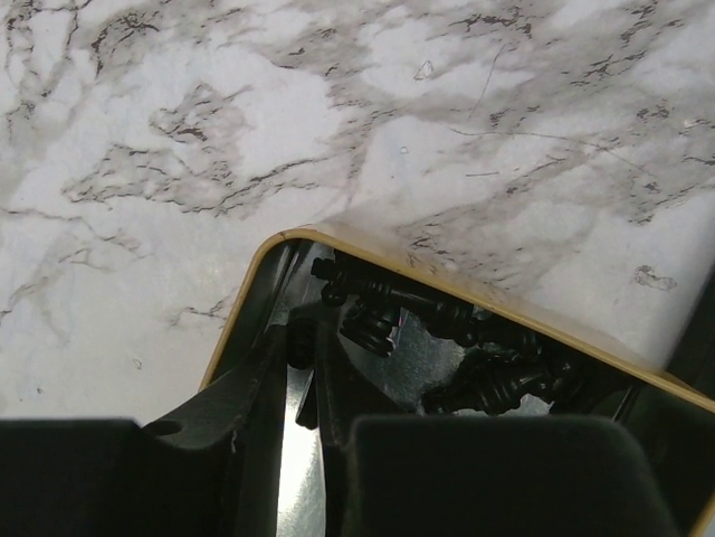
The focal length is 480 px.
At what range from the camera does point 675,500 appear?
0.387 feet

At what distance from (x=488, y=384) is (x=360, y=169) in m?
0.076

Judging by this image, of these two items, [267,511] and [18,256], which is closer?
[267,511]

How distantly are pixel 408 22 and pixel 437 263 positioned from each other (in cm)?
7.4

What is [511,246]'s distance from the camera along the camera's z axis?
0.154m

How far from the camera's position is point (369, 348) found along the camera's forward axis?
0.481ft

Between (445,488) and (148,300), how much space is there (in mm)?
157

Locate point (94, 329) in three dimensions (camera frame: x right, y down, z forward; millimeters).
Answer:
(-97, 22, 170)

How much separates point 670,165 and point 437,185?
67 millimetres

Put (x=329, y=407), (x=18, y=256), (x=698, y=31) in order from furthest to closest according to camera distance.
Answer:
(x=18, y=256), (x=698, y=31), (x=329, y=407)

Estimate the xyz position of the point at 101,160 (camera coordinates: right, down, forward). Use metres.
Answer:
(-0.089, -0.037, 0.162)

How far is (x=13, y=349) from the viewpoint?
175 millimetres

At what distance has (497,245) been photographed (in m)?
0.154

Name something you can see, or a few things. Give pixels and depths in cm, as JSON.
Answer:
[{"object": "gold metal tin", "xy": [473, 299], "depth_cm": 10.8}]

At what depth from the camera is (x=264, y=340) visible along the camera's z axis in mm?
125

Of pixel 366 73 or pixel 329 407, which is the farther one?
pixel 366 73

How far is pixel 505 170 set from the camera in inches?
5.95

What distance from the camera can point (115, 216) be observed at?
164mm
